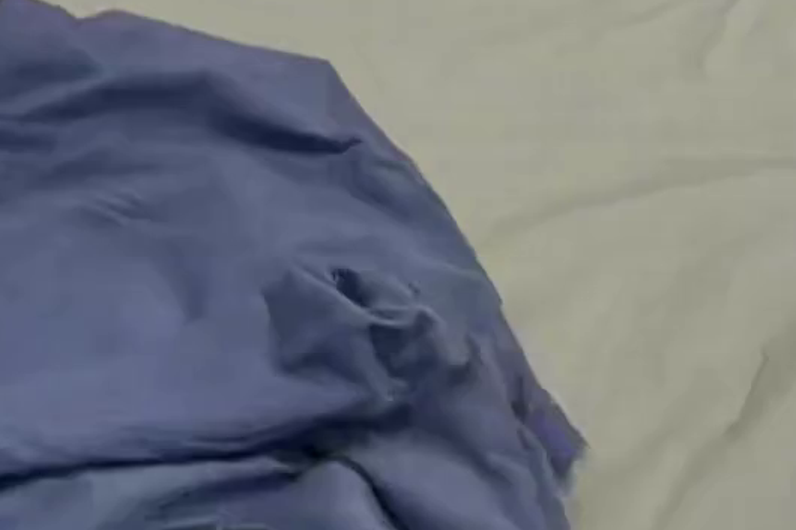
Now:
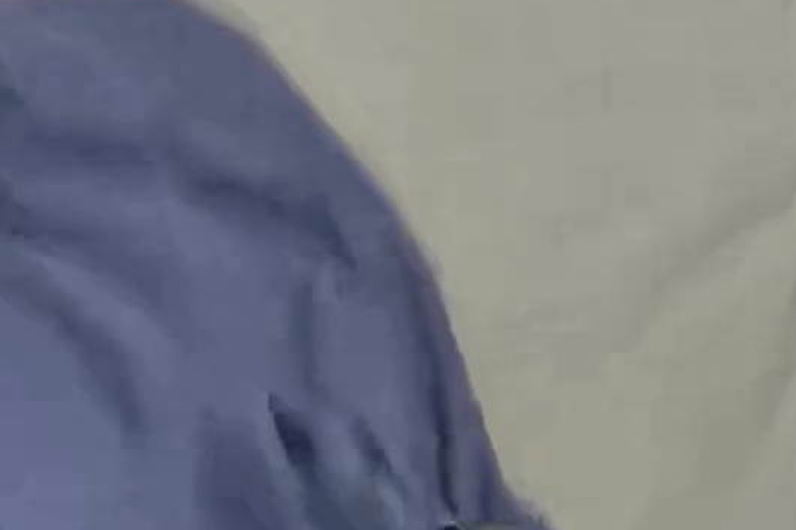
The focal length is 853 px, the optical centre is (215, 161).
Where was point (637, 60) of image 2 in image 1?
[703, 126]
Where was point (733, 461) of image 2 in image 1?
out of view
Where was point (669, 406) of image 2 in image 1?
out of view
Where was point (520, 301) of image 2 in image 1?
[631, 407]
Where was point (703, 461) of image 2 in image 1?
out of view
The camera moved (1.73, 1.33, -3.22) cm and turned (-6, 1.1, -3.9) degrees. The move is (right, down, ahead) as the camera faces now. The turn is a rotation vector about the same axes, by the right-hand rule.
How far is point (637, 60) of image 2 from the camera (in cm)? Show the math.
In image 1: (703, 126)
Lens distortion: too large to triangulate
Depth by eye: about 45.2 cm
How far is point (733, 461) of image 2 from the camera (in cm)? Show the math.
In image 1: out of view, so can't triangulate
Depth by eye: about 25.3 cm
